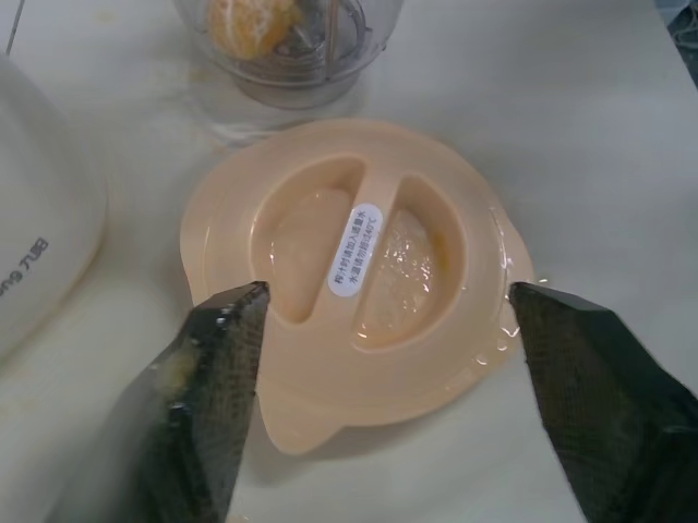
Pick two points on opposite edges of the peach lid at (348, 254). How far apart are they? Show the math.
Real size ≈ 12.7 cm
Edges: (281, 133), (435, 408)
Size in pixels = √((435 − 281)² + (408 − 133)²) = 315 px
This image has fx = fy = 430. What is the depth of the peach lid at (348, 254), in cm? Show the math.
Distance from the camera = focal length × real size ÷ size in pixels = 430 × 12.7 ÷ 315 = 17.3 cm
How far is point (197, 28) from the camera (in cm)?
19.9
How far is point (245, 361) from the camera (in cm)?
8.4
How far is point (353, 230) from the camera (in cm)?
16.3
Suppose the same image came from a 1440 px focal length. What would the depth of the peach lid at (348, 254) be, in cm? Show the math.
Distance from the camera = focal length × real size ÷ size in pixels = 1440 × 12.7 ÷ 315 = 58.1 cm
